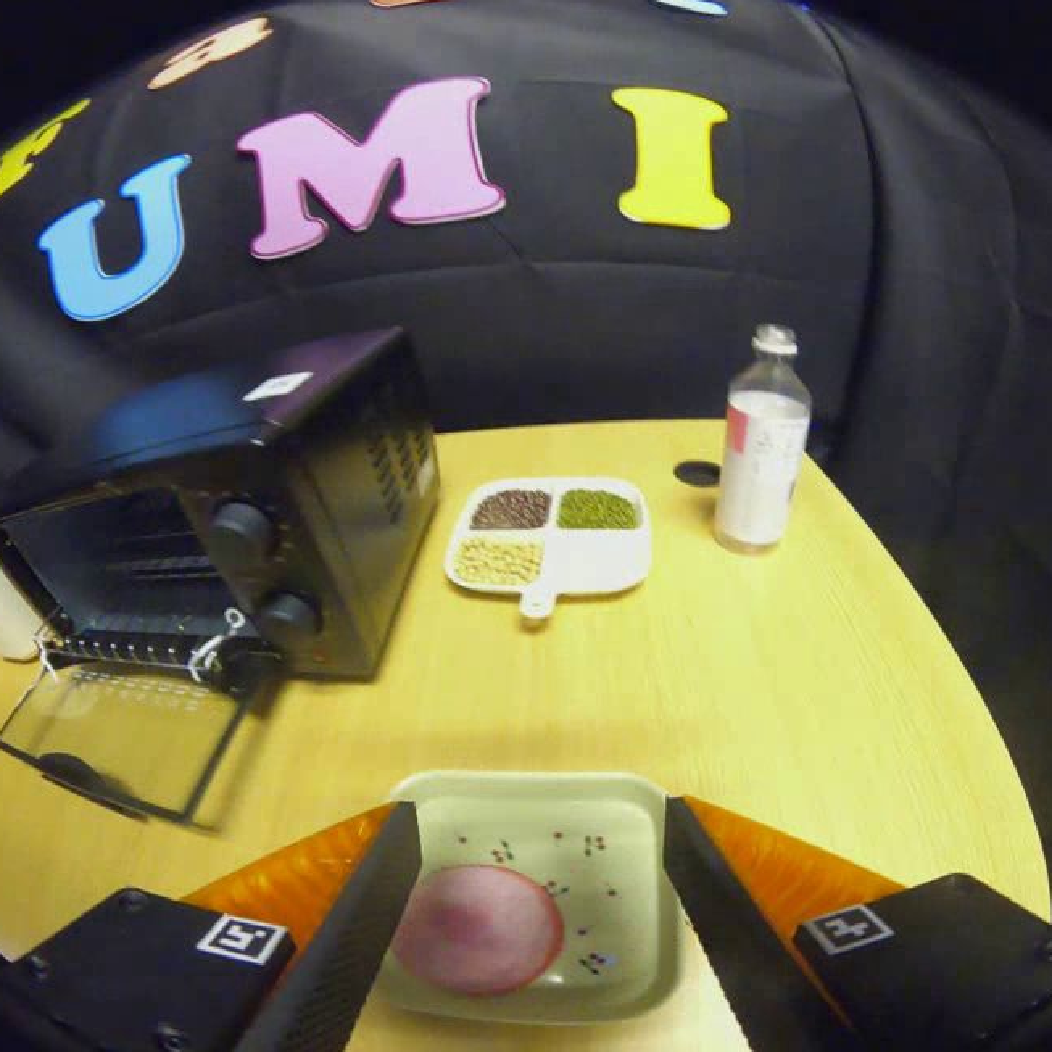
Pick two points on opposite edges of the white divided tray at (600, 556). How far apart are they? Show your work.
Physical size ≈ 15.4 cm
Edge pixels: (450, 548), (651, 548)
Size in the image = 651 - 450 = 201 px
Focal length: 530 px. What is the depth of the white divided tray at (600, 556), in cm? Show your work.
Distance from the camera = focal length · physical size / size in the image = 530 · 15.4 / 201 = 40.6 cm
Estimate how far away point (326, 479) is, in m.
0.246
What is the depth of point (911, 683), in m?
0.270
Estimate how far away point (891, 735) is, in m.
0.247
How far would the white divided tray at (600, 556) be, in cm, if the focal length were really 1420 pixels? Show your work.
Distance from the camera = focal length · physical size / size in the image = 1420 · 15.4 / 201 = 108.8 cm
